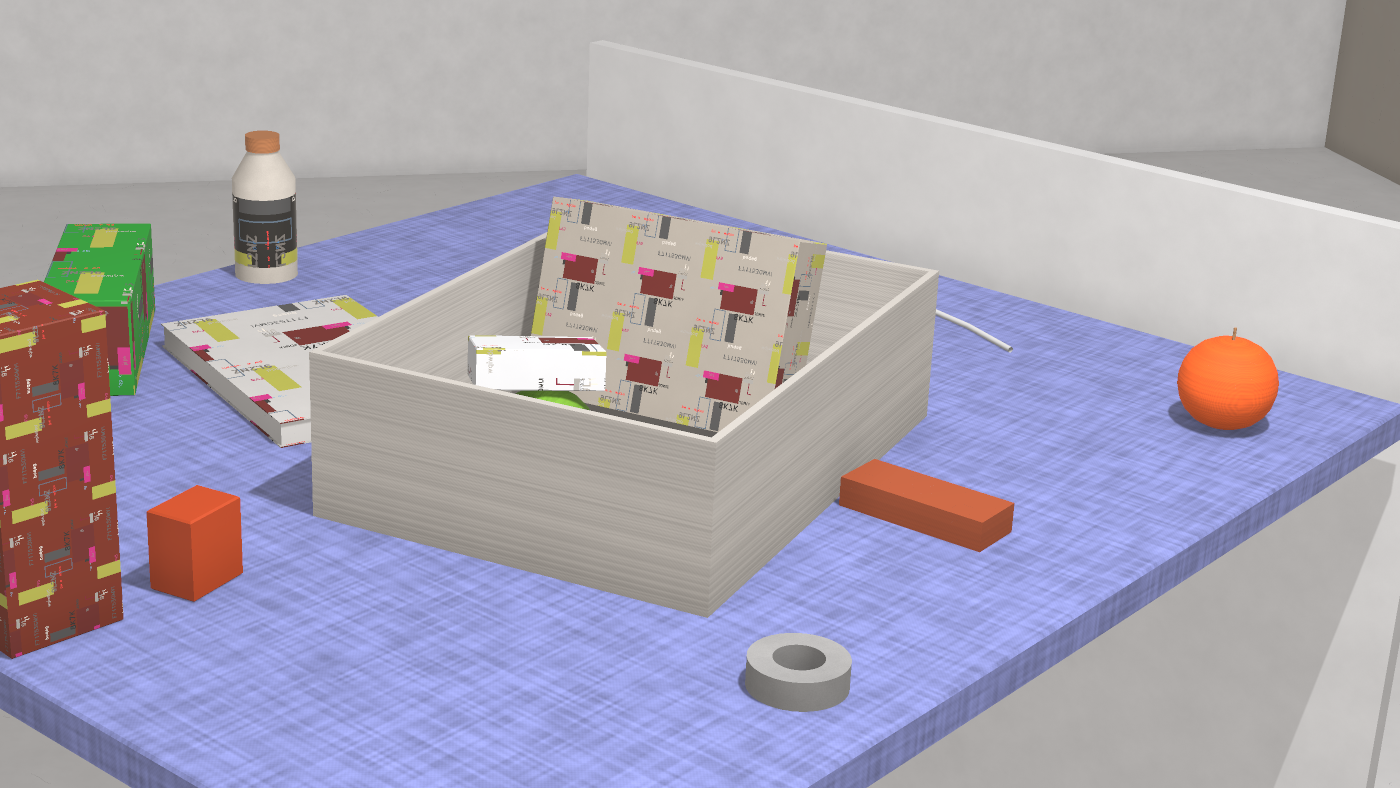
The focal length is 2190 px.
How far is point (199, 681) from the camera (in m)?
1.281
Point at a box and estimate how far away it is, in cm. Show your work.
Location: (678, 308)
Opposite edges: (537, 295), (809, 344)
Size in the image = √((809 − 537)² + (344 − 295)²) = 276 px
Real size ≈ 21.4 cm
Distance = focal length × real size / size in the image = 2190 × 21.4 / 276 = 169.8 cm
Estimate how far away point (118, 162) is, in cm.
452.2
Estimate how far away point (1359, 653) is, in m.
1.905
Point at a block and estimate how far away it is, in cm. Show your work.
Location: (927, 504)
Opposite edges: (841, 478), (1010, 531)
Size in the image = √((1010 − 841)² + (531 − 478)²) = 177 px
Real size ≈ 12.4 cm
Distance = focal length × real size / size in the image = 2190 × 12.4 / 177 = 153.4 cm
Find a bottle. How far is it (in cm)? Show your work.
Location: (264, 213)
Opposite edges: (262, 131), (266, 283)
Size in the image = √((266 − 262)² + (283 − 131)²) = 152 px
Real size ≈ 13.5 cm
Distance = focal length × real size / size in the image = 2190 × 13.5 / 152 = 194.5 cm
